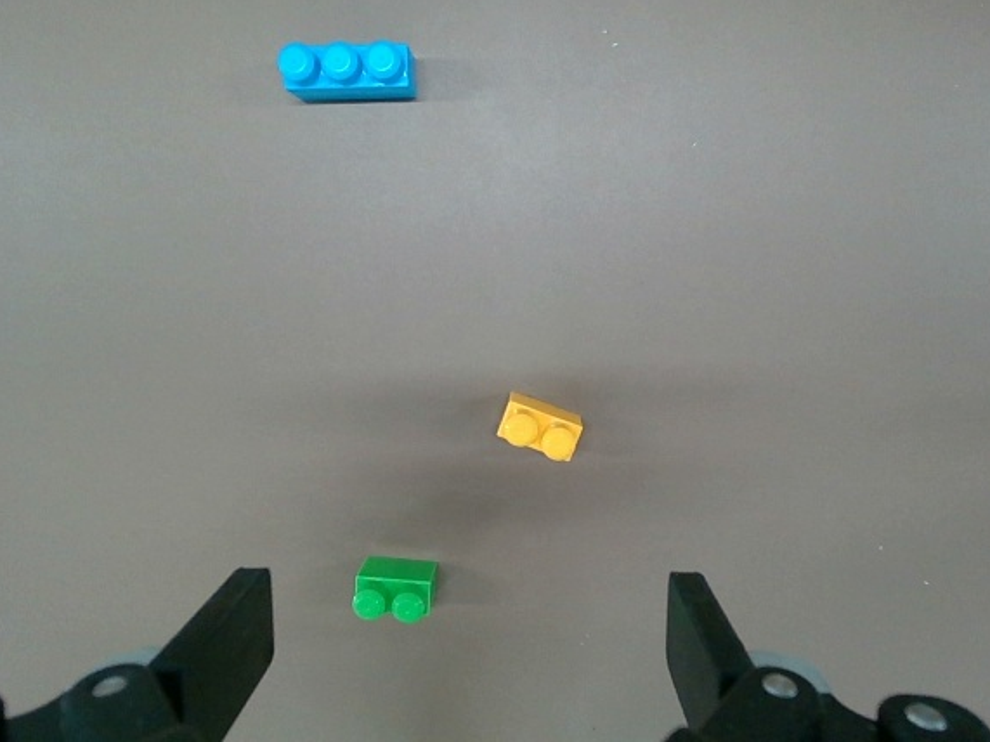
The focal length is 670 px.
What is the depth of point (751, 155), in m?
0.540
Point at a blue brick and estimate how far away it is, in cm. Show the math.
Pixel: (338, 70)
Endpoints: (281, 73), (415, 69)
Span in the image = sqrt((415 - 281)^2 + (73 - 69)^2) = 134 px
Actual span: about 9.6 cm
Depth = focal length * actual span / span in the image = 670 * 9.6 / 134 = 48.0 cm
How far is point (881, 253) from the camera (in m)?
0.550
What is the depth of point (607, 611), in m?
0.590
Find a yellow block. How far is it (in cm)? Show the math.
Pixel: (538, 425)
Endpoints: (503, 414), (576, 441)
Span in the image = sqrt((576 - 503)^2 + (441 - 414)^2) = 78 px
Actual span: about 6.0 cm
Depth = focal length * actual span / span in the image = 670 * 6.0 / 78 = 51.5 cm
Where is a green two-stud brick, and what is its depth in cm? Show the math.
Pixel: (396, 585)
Endpoints: (356, 585), (433, 593)
Span in the image = sqrt((433 - 356)^2 + (593 - 585)^2) = 77 px
Actual span: about 6.4 cm
Depth = focal length * actual span / span in the image = 670 * 6.4 / 77 = 55.7 cm
